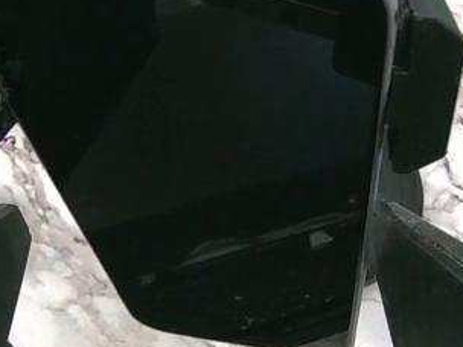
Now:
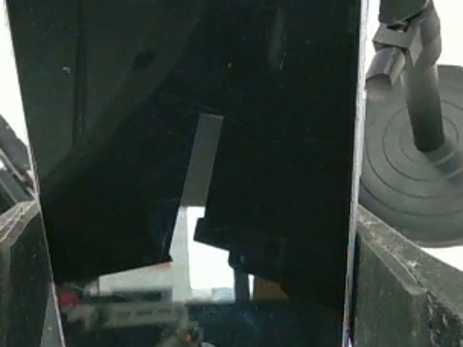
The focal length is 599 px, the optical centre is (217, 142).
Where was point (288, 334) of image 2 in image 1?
moved
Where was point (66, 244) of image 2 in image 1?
moved
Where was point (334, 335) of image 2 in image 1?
moved
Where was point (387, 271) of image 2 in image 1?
on the gripper
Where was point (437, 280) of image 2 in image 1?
on the gripper
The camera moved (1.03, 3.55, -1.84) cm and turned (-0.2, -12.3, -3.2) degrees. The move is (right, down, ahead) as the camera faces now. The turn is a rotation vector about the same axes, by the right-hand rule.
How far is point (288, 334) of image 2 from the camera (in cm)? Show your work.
In image 1: it moved, so can't triangulate
Depth ~ 13.3 cm
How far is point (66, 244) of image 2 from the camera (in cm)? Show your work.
In image 1: it moved, so can't triangulate
Depth ~ 13.6 cm
